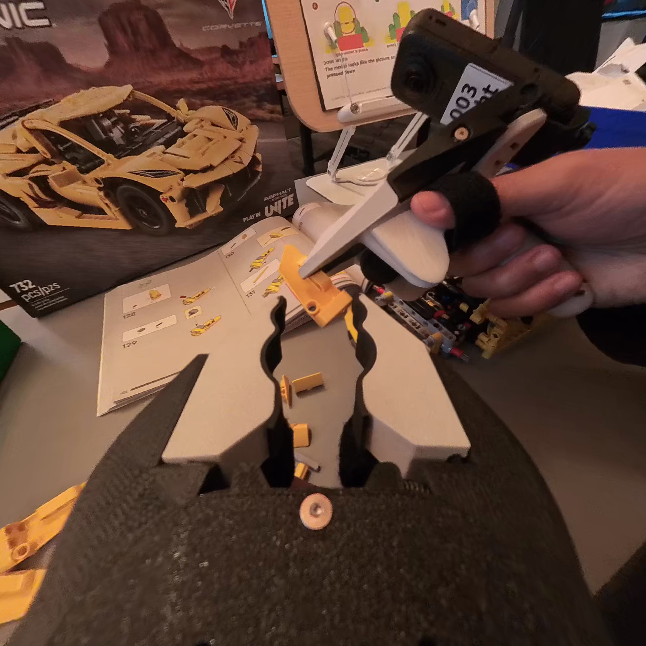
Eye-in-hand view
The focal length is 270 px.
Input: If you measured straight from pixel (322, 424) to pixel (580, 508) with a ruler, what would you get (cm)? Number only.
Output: 16.2
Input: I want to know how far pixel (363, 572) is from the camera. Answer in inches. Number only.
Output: 1.7
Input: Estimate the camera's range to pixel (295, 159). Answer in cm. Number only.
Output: 197.3
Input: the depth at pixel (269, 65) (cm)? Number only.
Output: 33.4
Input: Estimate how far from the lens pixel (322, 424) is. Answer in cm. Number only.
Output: 20.7
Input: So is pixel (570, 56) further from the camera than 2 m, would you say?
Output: no
